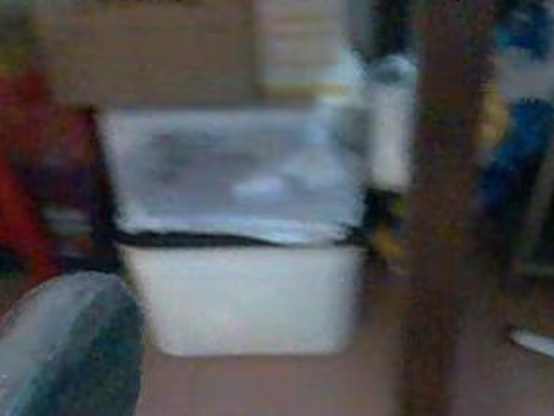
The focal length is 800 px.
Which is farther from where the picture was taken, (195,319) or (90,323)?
(195,319)

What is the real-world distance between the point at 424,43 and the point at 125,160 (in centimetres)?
58.1

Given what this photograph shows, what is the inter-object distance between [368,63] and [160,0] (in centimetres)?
33.2

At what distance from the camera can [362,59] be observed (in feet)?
4.01

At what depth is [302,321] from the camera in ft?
3.44

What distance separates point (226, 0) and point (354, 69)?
0.683 ft

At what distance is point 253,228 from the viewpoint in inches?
37.70

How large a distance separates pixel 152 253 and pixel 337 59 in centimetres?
39.7

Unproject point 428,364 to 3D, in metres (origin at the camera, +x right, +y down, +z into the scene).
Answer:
(0.168, 0.174, 0.846)

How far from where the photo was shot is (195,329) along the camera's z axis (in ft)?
3.49

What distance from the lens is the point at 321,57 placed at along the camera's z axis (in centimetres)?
114.1

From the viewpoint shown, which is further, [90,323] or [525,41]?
[525,41]

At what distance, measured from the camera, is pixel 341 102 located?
114.6 centimetres

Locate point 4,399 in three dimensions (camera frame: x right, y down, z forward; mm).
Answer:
(-24, 17, 69)

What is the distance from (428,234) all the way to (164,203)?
37.0 centimetres

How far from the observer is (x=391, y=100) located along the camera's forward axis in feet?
3.51

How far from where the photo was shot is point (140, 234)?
3.178ft

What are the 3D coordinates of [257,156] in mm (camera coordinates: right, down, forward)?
(-25, -67, 1063)

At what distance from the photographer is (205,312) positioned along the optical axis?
1039mm

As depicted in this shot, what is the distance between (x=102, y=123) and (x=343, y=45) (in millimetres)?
363
